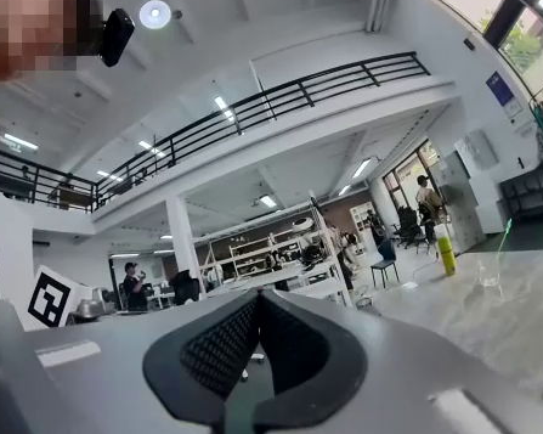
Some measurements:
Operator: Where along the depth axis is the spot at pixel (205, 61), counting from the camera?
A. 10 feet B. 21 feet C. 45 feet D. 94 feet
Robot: A. 10 feet
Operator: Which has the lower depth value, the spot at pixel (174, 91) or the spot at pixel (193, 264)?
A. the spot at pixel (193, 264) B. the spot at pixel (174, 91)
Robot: A. the spot at pixel (193, 264)
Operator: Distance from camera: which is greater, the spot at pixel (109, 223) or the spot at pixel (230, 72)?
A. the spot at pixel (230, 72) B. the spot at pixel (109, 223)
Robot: A. the spot at pixel (230, 72)
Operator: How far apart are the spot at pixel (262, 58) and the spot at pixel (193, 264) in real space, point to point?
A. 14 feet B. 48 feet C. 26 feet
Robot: A. 14 feet
